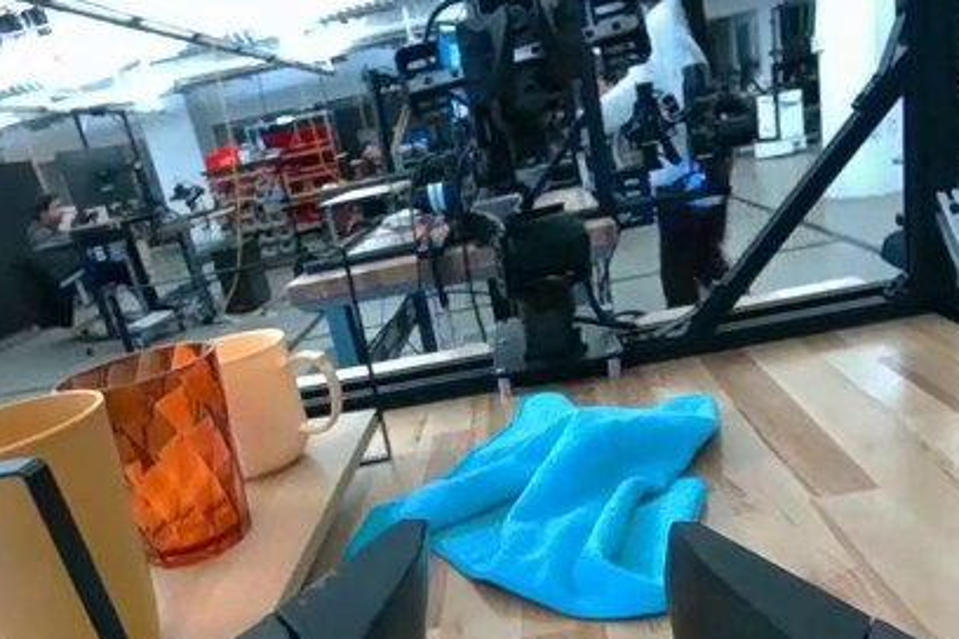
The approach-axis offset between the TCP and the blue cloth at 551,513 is 13.1 in.
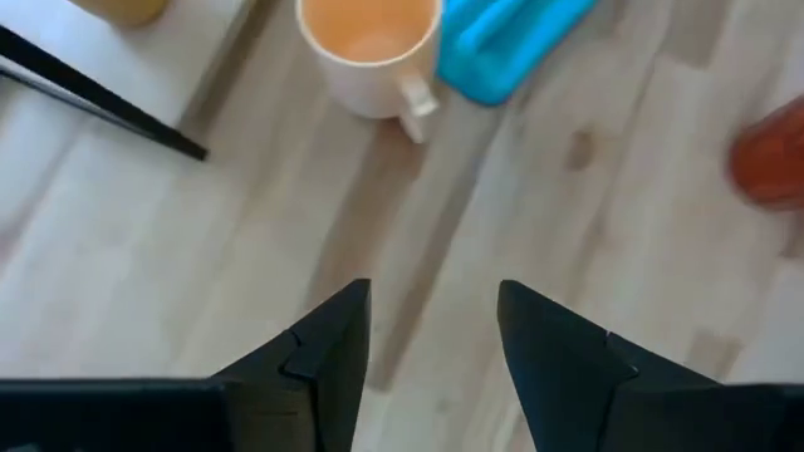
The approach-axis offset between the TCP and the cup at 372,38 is 9.7 in.
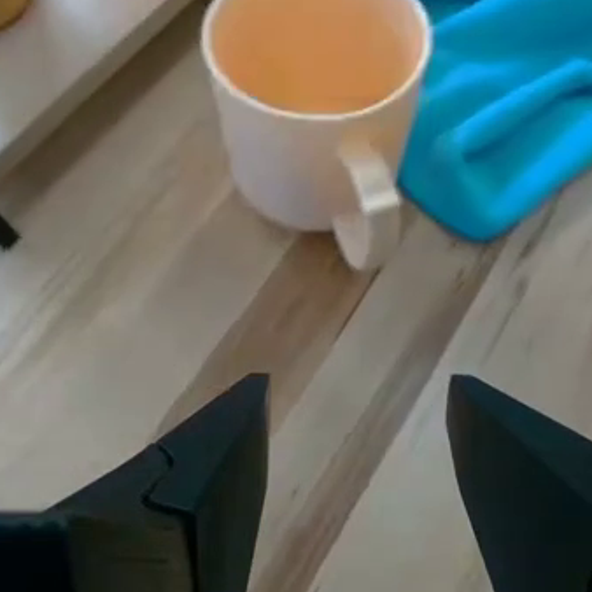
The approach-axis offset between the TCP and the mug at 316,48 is 7.4 in.
